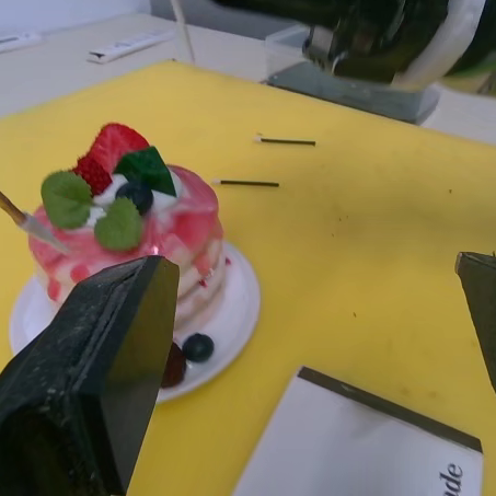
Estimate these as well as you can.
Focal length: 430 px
the red berry at (x=89, y=170) distance to camera = 7.0 inches
larger camera distance the cake at (x=123, y=206) or the dark berry at (x=198, y=347) = the dark berry
the dark berry at (x=198, y=347) span across = 0.6 inches
the green leaf at (x=67, y=197) width estimate = 0.8 inches
